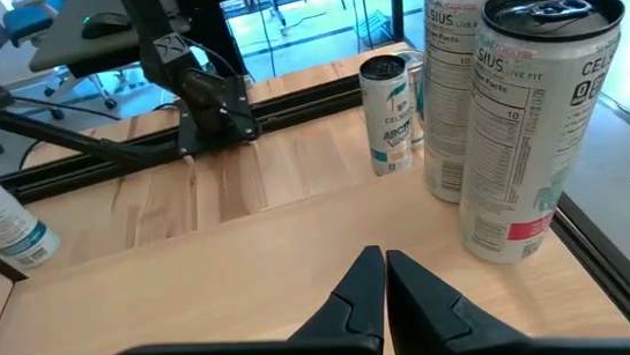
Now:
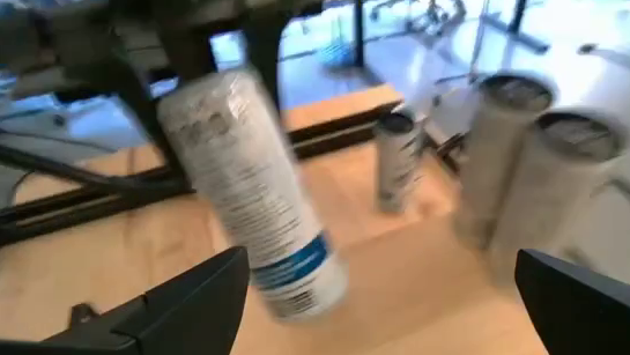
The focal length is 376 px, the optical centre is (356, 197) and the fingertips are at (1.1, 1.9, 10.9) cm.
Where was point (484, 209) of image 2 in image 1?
[453, 149]
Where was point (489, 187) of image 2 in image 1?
[453, 118]
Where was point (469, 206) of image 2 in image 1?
[436, 147]
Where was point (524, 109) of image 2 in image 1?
out of view
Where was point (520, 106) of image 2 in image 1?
out of view
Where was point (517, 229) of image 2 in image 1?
[476, 166]
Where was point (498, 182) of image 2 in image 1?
[463, 108]
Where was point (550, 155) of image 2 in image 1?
[504, 39]
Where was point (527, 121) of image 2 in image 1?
[479, 6]
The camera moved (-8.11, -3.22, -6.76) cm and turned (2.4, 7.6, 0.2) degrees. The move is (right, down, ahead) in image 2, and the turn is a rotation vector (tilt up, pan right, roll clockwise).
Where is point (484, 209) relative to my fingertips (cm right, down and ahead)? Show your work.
In image 1: (453, 149)
Lens distortion: small
Without the rotation = (453, 149) rotated by (-2.4, -7.6, -0.2) degrees = (401, 166)
Shift in x = 401 − 484 = -83 px
Pixels from centre = 401 − 356 = 45 px
Depth = (focal length × move right − pixels from centre × move ahead) ÷ shift = (376 × (-8.11) − 45 × (-6.76)) ÷ (-83) = (-3049.36 − (-304.2)) ÷ (-83) = -2745.16 ÷ (-83) = 33.1 cm
Right of the camera = (x − centre x) × depth ÷ focal length = (484 − 356) × 33.1 ÷ 376 = 11.3 cm
Down from the camera = (y − centre y) × depth ÷ focal length = (209 − 197) × 33.1 ÷ 376 = 1.1 cm
From the fingertips = (right, down, depth) − fingertips = (11.3, 1.1, 33.1) − (1.1, 1.9, 10.9) = (10.2, -0.8, 22.2) cm
Is that point where the fingertips would close? no
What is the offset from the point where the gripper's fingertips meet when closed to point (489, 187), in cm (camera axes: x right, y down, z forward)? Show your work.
In image 1: (453, 118)
Lens distortion: small
Without the rotation = (453, 118) rotated by (-2.4, -7.6, -0.2) degrees = (400, 136)
Shift in x = 400 − 489 = -89 px
Pixels from centre = 400 − 356 = 44 px
Depth = (focal length × move right − pixels from centre × move ahead) ÷ shift = (376 × (-8.11) − 44 × (-6.76)) ÷ (-89) = (-3049.36 − (-297.44)) ÷ (-89) = -2751.92 ÷ (-89) = 30.9 cm
Right of the camera = (x − centre x) × depth ÷ focal length = (489 − 356) × 30.9 ÷ 376 = 10.9 cm
Down from the camera = (y − centre y) × depth ÷ focal length = (187 − 197) × 30.9 ÷ 376 = -0.8 cm
From the fingertips = (right, down, depth) − fingertips = (10.9, -0.8, 30.9) − (1.1, 1.9, 10.9) = (9.8, -2.7, 20.0) cm
Is that point where the fingertips would close? no
